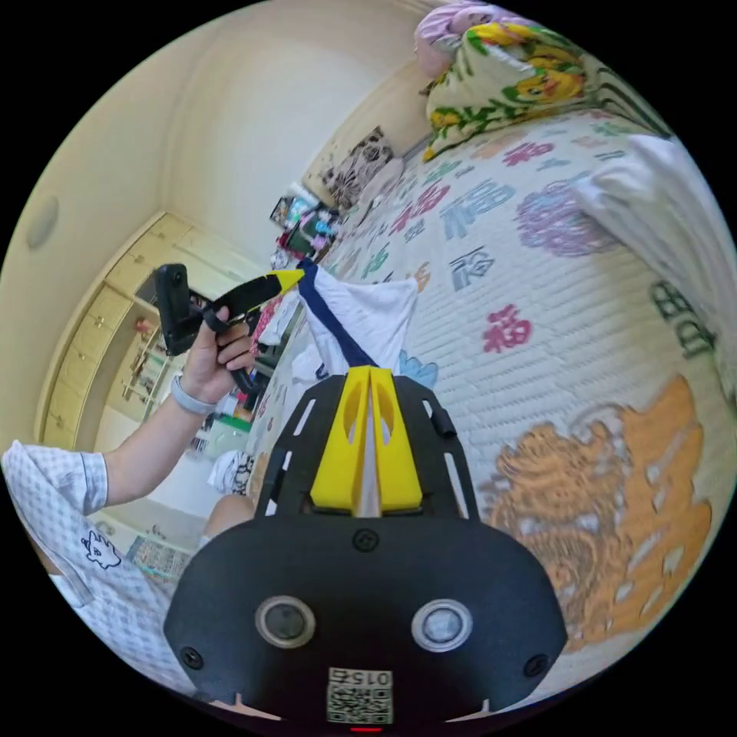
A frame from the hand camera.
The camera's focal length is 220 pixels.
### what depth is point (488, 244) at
220 mm

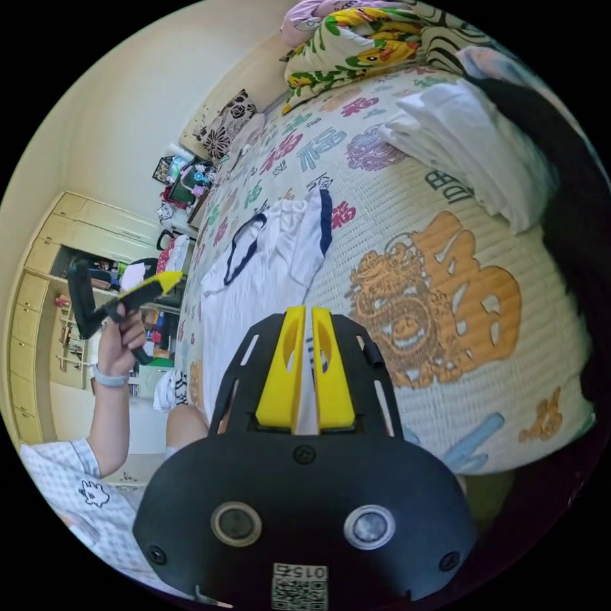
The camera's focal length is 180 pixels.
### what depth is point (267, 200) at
455 mm

